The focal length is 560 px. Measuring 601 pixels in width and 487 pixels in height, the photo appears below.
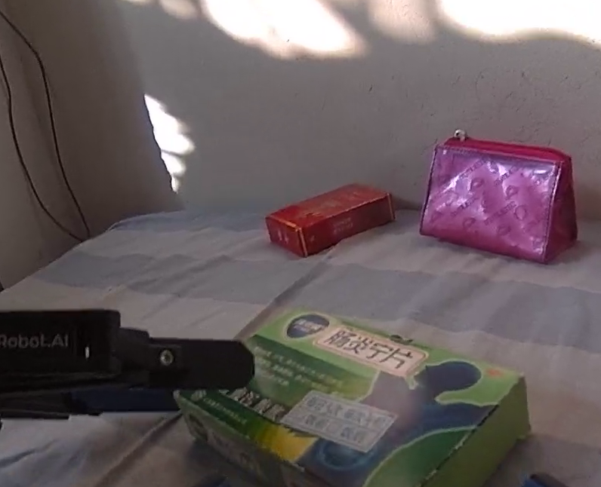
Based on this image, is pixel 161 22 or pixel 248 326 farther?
pixel 161 22

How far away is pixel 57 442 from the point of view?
0.270 m

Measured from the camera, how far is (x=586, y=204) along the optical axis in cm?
38.5

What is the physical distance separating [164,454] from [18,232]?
0.604 meters

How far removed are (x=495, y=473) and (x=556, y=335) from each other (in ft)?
0.315

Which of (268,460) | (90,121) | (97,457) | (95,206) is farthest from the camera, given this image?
(95,206)

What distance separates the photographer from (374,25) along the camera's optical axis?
1.398 ft

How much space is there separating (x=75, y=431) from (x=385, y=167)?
323mm

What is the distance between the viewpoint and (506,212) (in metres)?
0.338

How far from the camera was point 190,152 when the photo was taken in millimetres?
605

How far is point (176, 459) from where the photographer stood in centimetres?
23.4

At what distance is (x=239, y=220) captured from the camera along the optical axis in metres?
0.546

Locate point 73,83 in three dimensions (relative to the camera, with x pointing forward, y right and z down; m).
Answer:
(0.668, -0.295, -0.216)

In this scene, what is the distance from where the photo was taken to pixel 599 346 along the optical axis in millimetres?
230

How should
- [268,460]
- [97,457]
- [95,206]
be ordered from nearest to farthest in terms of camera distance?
[268,460]
[97,457]
[95,206]

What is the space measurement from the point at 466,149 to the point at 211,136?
0.981 feet

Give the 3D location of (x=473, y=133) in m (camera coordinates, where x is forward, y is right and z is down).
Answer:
(0.418, 0.131, -0.089)

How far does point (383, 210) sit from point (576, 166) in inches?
6.07

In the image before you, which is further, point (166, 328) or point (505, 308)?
point (166, 328)

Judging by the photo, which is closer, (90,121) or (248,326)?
(248,326)

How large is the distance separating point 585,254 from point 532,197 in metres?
0.051

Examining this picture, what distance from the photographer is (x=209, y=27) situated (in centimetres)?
51.7

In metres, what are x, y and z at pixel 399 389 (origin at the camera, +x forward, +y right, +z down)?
(0.192, 0.035, 0.051)
